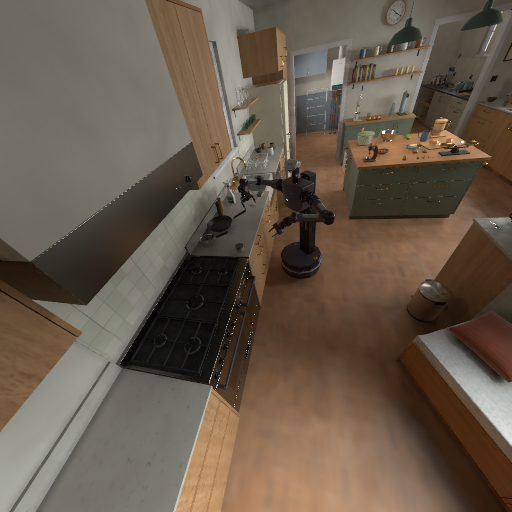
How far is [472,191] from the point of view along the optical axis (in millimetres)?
3485

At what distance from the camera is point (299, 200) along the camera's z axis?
77.37 inches

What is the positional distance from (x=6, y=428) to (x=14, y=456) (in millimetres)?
134

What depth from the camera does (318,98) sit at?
6854 millimetres

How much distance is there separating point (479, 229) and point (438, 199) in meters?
1.539

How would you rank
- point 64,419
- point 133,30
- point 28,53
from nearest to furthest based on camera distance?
point 28,53
point 133,30
point 64,419

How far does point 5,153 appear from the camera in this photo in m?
0.471

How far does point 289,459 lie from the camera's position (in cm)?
150.3

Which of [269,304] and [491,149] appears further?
[491,149]

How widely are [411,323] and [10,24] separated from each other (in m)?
2.938

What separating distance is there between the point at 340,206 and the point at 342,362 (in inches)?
109.11

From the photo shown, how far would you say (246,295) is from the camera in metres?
1.804

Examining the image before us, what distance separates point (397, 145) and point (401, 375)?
316.0 centimetres

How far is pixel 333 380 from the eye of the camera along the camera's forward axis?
181.7 centimetres

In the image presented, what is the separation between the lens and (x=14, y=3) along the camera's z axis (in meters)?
0.479

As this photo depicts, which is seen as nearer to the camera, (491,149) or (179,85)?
(179,85)

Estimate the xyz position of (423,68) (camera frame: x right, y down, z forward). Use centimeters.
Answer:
(320.8, -359.2, 391.1)

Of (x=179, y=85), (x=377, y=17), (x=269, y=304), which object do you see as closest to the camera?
(x=179, y=85)

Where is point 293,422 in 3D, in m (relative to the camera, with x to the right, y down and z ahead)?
(0.303, 1.346, 1.651)

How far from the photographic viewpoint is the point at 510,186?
11.233ft

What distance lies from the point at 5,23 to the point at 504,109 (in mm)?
6082

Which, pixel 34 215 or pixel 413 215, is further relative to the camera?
pixel 413 215

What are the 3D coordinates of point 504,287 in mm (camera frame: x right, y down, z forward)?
(1771, 224, 1455)
